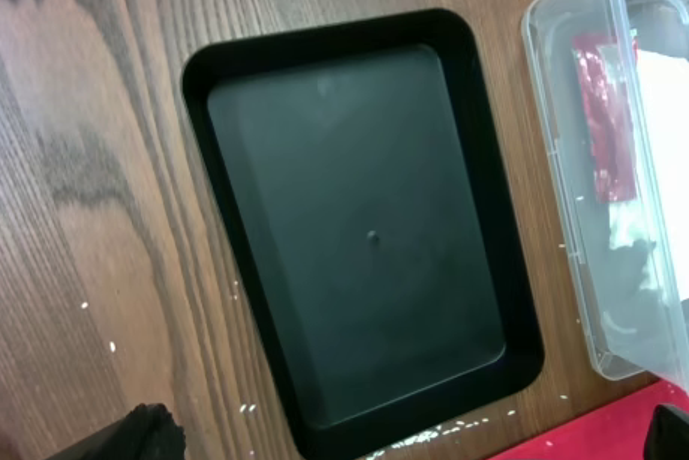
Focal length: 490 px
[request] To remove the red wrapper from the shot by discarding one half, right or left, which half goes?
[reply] Right.
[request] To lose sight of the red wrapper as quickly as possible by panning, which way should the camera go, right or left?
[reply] Left.
